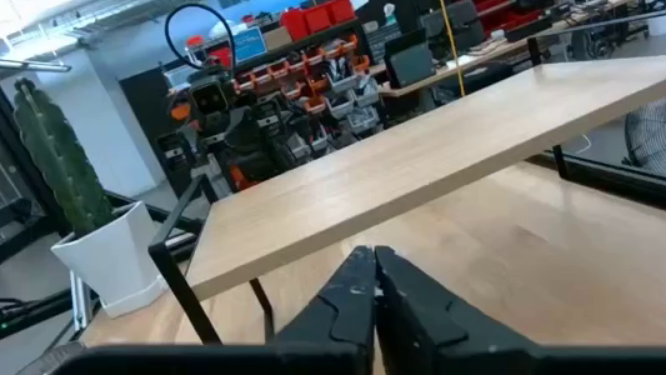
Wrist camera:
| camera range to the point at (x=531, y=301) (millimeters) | 338 |
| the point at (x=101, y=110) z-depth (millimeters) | 4269 |
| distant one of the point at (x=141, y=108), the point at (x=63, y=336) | point at (x=141, y=108) |
